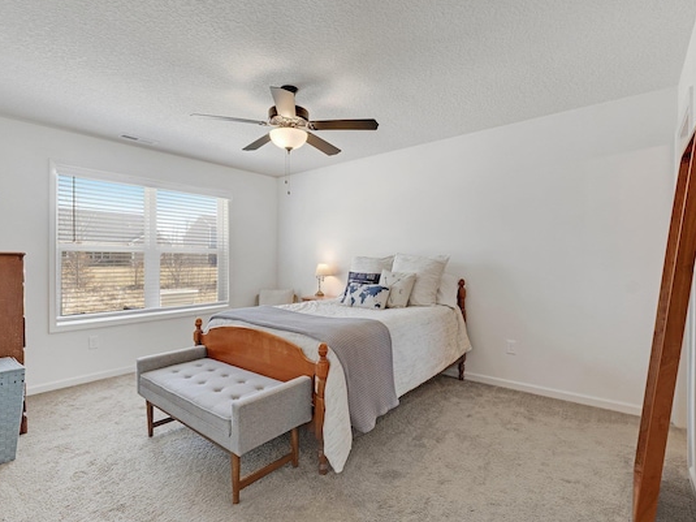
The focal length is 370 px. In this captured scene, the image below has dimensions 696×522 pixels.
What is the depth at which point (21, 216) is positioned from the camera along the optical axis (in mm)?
3279

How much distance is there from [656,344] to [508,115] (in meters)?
2.18

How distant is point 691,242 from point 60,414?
4126 millimetres

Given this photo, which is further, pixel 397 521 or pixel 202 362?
pixel 202 362

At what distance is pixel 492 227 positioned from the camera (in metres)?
3.59

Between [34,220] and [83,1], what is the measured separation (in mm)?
2401

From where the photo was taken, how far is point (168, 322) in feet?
14.1

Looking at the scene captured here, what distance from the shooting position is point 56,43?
2116 mm

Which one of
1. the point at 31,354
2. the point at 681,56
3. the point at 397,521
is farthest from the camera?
the point at 31,354

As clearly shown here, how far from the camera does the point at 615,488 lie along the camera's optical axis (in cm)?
198

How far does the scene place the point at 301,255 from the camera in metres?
5.27

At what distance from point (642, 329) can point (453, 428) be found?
5.56 ft

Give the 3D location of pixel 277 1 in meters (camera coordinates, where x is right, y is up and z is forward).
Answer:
(-0.35, 1.28, 1.80)

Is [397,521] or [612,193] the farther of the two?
[612,193]

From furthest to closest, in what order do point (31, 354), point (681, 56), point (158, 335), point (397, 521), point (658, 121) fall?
point (158, 335) > point (31, 354) > point (658, 121) > point (681, 56) > point (397, 521)

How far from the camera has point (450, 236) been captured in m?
3.85

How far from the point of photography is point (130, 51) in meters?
2.20

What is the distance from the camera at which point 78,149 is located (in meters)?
3.59

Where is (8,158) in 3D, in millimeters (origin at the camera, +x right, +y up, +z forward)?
(-2982, 903, 3199)

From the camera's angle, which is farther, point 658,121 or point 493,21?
point 658,121

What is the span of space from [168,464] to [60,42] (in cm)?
256

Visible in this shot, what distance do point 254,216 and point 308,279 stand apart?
119 centimetres

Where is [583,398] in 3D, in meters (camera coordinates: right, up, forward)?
(1.99, -1.17, 3.11)
